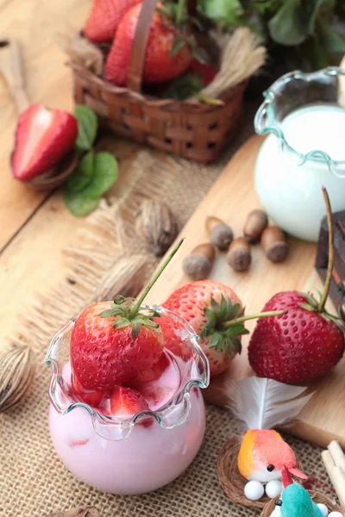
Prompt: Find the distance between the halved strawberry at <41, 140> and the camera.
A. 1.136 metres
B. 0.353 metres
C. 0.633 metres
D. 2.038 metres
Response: C.

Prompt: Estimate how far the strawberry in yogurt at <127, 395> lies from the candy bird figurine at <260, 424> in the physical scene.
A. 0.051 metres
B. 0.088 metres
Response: B.

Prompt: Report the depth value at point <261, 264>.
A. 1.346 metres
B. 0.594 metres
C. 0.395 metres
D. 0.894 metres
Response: B.

